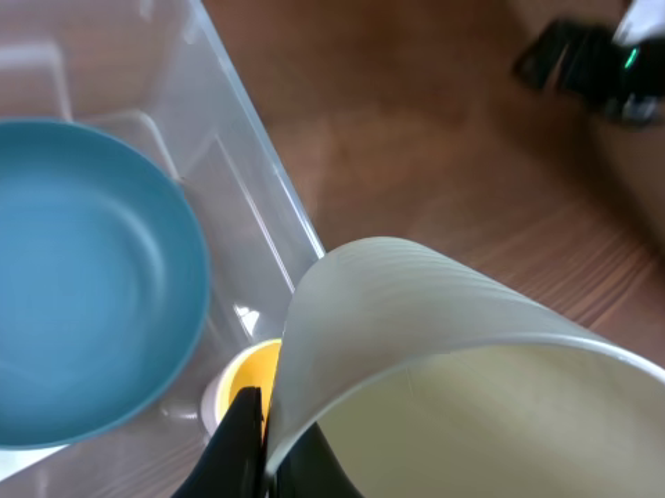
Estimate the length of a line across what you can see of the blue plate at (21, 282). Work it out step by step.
Actual size ≈ 19.6 cm
Edges: (21, 121), (21, 447)
Apparent size = 447 − 121 = 326 px
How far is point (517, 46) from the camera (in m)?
0.665
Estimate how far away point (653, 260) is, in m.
0.611
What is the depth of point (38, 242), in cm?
31.7
